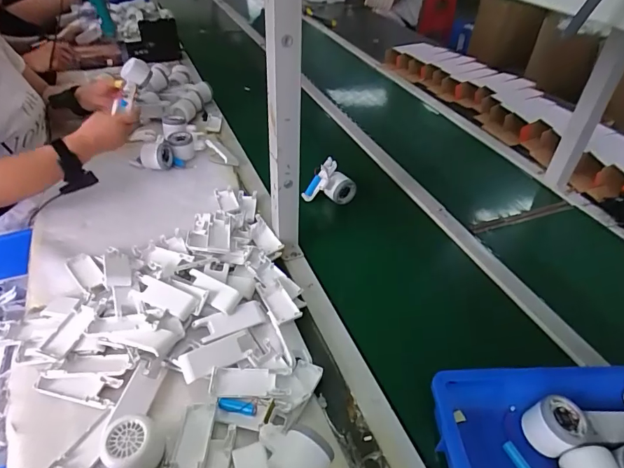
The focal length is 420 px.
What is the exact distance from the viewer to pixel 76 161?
2.611 ft

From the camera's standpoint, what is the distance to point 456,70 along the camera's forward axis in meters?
1.542

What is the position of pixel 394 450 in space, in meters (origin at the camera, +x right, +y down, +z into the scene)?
(0.102, 0.267, 0.515)

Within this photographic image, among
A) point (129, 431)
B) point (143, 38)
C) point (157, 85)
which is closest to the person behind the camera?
point (129, 431)

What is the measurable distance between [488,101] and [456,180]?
0.307m

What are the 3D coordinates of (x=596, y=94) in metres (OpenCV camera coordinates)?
(0.598, -0.294, 0.870)

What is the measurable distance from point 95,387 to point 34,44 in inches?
53.65

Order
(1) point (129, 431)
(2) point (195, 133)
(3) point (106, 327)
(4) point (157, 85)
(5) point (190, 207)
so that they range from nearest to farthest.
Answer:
(1) point (129, 431)
(3) point (106, 327)
(5) point (190, 207)
(2) point (195, 133)
(4) point (157, 85)

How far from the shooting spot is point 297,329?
62.3cm

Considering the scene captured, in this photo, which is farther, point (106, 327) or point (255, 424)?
point (106, 327)

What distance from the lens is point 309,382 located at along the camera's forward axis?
564mm

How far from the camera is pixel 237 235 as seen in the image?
764 millimetres

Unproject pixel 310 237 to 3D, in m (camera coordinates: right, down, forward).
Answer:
(-0.003, 0.008, 1.008)

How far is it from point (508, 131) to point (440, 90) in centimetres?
34.0

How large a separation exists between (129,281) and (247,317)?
0.640ft

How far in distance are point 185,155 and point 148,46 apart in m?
0.692

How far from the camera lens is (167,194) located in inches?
35.32

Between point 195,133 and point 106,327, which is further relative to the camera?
point 195,133

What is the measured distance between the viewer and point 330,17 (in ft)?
6.663

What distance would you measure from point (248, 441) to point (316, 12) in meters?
2.014

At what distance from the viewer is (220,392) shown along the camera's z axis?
0.542 metres

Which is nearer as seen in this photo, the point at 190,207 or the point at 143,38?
the point at 190,207

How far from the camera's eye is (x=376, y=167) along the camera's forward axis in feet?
3.353
